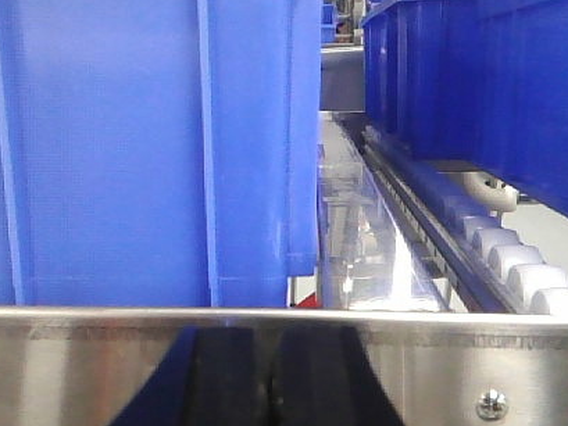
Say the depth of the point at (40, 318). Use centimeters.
22.7
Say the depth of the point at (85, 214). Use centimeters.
24.2
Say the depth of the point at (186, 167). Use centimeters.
23.8
